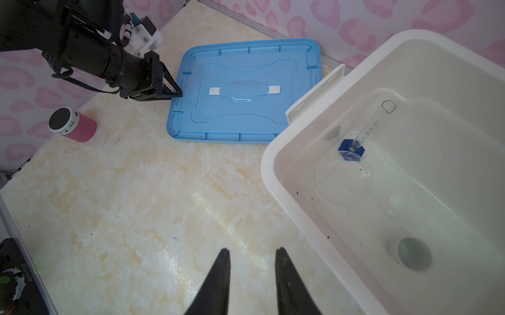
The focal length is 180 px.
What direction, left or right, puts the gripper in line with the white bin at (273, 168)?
right
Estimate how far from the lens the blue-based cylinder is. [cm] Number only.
30.5
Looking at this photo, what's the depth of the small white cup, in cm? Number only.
24.4
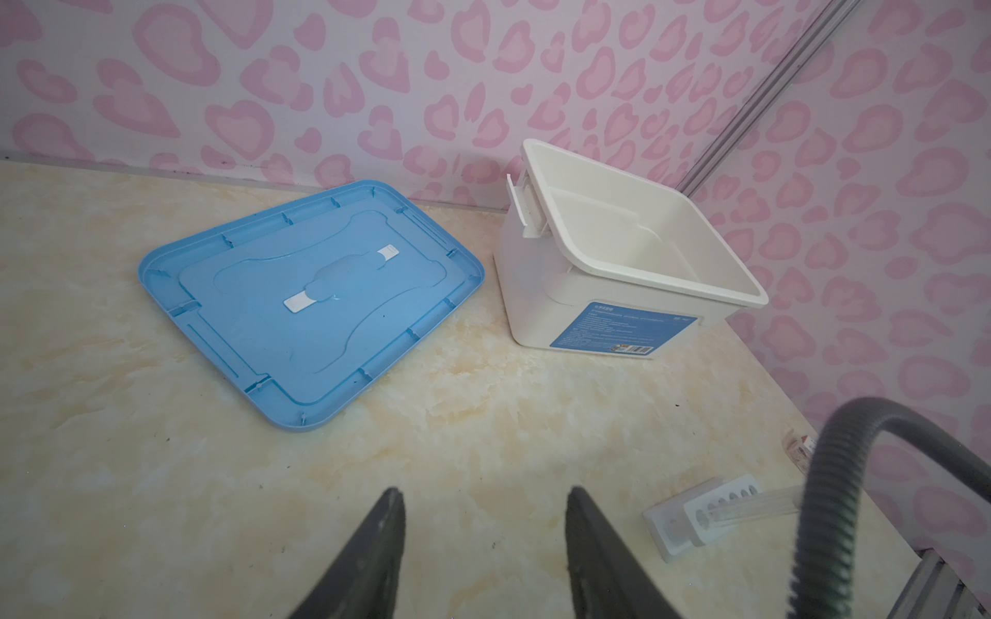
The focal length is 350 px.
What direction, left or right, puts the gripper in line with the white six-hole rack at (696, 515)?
right
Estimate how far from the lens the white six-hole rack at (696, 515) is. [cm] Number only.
36.2
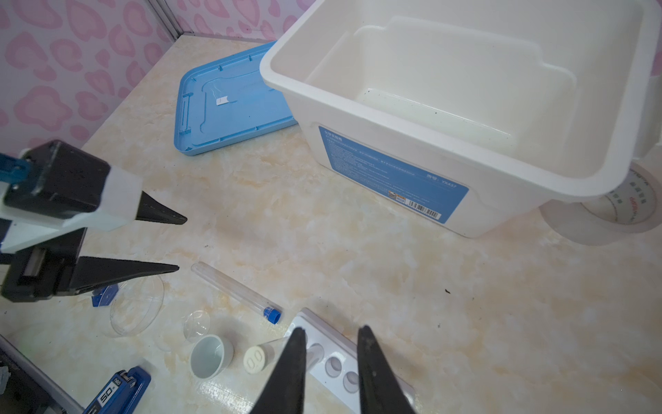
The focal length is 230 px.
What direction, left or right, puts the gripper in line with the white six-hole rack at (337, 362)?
right
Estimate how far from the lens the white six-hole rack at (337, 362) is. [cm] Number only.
24.3
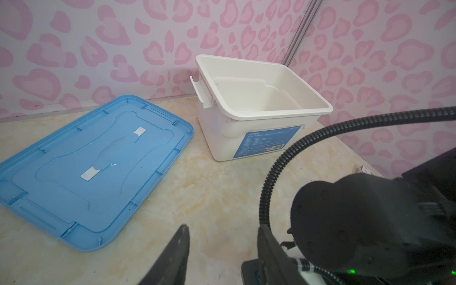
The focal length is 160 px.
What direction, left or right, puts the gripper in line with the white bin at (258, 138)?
right
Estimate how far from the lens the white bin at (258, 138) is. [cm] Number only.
39.1
